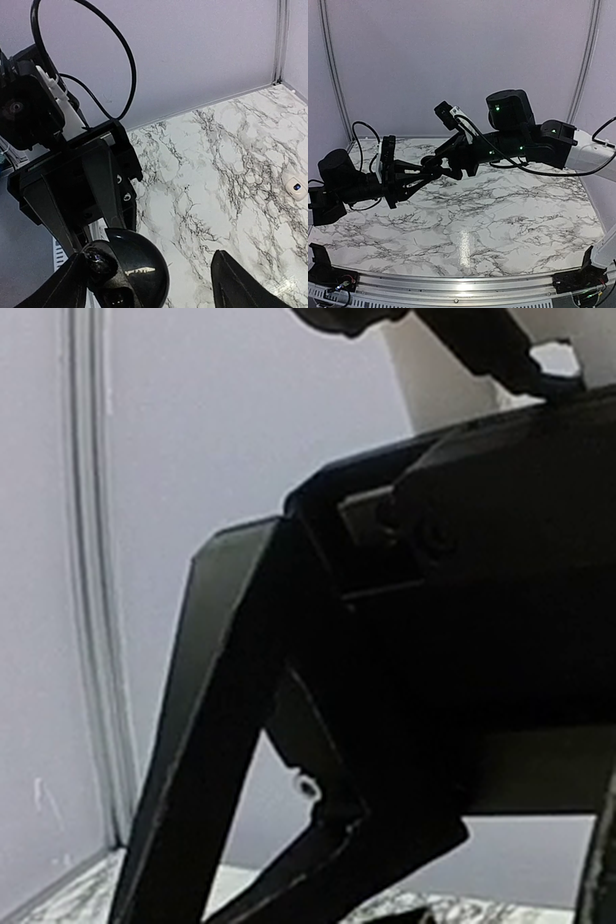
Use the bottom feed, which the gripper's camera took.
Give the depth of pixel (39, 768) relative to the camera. I'd say 88.4 cm.
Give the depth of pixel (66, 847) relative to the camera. I'd say 91.6 cm.
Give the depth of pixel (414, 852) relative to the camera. I'd say 15.8 cm.
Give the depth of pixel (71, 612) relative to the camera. I'd say 93.0 cm.
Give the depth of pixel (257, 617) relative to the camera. I'd say 13.8 cm.
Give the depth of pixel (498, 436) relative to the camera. I'd say 13.0 cm.
